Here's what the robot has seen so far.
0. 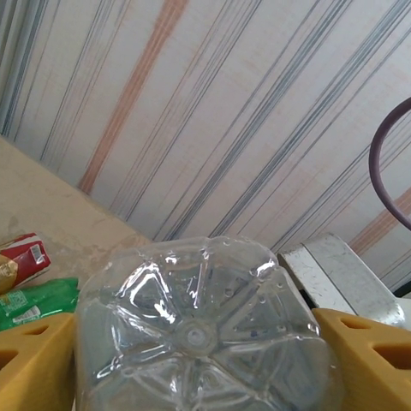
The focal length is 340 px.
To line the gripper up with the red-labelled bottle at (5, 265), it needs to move 23 cm to the left.
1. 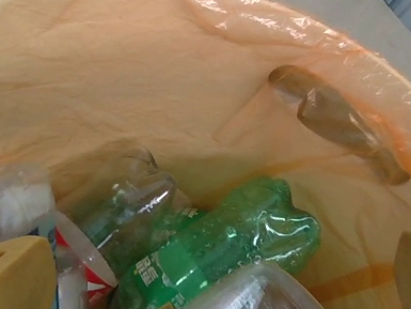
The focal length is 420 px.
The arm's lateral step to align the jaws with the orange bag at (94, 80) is 6 cm to the left.
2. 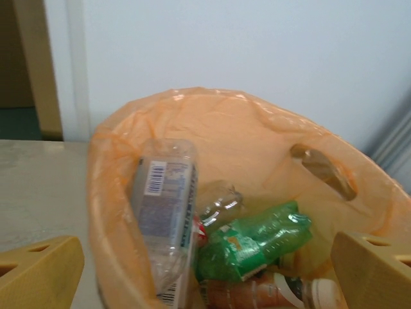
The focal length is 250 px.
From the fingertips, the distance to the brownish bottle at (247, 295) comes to 22 cm.
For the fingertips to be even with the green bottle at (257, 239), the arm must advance 14 cm.
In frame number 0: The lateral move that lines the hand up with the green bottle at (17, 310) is 21 cm to the left.
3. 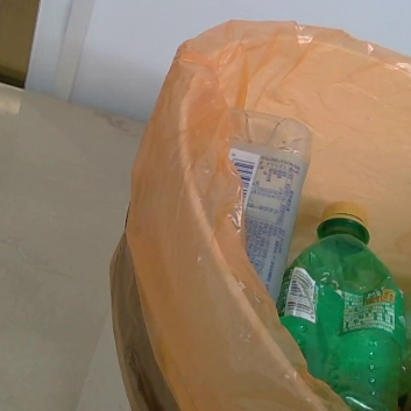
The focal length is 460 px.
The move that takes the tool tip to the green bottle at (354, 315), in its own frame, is 7 cm to the right, 11 cm down and 11 cm forward.
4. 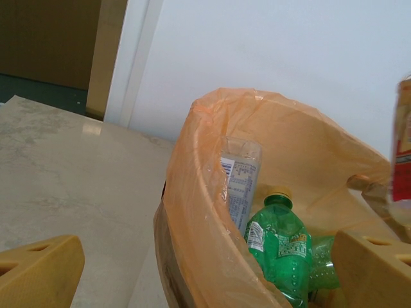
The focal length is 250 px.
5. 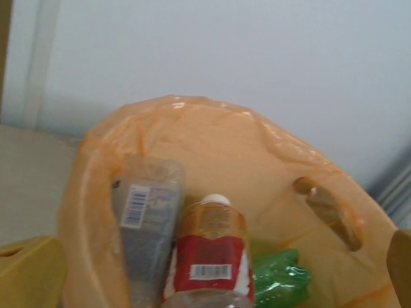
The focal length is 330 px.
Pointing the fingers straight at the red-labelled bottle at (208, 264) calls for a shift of 1 cm to the left and 10 cm down.
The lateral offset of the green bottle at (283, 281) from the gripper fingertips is 6 cm to the right.
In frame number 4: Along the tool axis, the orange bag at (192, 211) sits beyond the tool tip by 3 cm.
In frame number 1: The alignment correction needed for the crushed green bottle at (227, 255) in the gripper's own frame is 0 cm to the right and 10 cm down.
